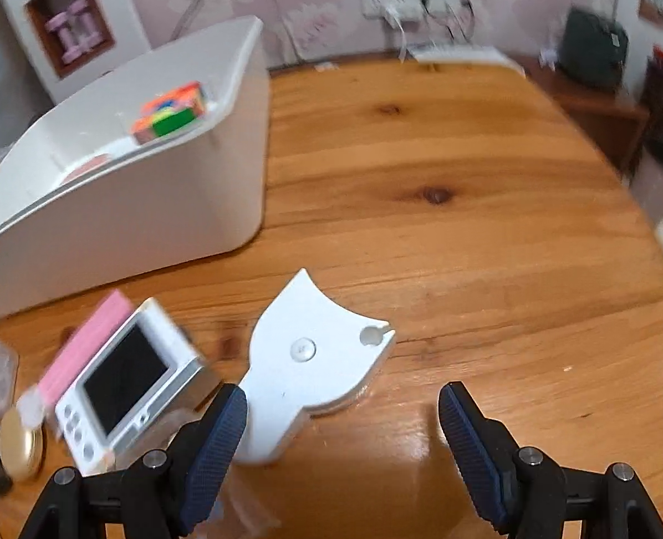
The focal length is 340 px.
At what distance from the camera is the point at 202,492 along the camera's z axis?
68 millimetres

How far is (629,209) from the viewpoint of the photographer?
6.87 inches

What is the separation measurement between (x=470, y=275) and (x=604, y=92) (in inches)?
52.21

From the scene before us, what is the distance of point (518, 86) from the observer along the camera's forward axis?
284 mm

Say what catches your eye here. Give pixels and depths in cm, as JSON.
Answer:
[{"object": "white holder", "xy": [309, 356], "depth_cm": 13.1}]

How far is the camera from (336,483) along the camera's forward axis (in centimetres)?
11.7

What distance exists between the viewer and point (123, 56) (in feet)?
2.75

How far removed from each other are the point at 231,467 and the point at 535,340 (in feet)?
0.49

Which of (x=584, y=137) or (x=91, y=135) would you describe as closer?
(x=584, y=137)

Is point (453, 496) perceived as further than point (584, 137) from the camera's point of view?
No

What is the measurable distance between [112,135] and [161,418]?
361 millimetres

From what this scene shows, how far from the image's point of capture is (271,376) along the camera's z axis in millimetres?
129

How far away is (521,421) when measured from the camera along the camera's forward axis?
0.12 metres

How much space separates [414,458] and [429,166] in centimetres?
17.7

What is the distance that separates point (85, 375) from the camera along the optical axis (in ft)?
0.44

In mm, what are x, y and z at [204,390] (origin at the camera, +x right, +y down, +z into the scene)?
(-55, 51, 135)

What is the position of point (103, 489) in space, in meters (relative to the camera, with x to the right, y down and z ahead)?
(-0.058, 0.053, 0.058)

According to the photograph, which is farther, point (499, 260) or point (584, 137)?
point (584, 137)
